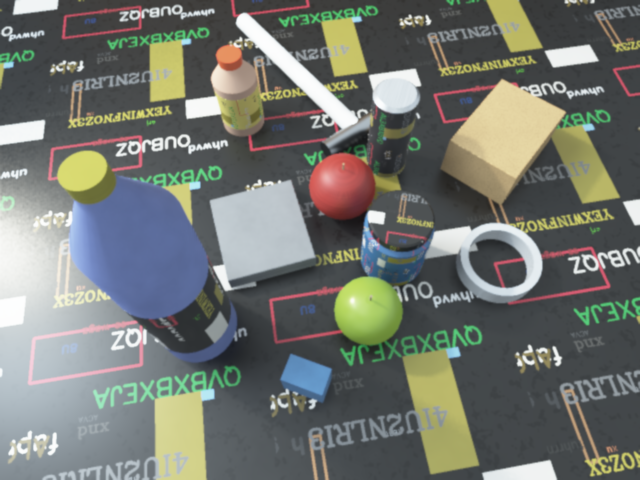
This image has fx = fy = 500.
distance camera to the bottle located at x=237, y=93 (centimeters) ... 63.8
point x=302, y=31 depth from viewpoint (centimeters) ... 80.7
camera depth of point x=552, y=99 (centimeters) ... 73.2
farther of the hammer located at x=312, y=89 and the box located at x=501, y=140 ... hammer
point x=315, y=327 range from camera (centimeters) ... 58.3
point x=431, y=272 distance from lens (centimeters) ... 61.2
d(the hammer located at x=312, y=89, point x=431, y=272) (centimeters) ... 31.3
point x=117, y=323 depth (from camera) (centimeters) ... 59.0
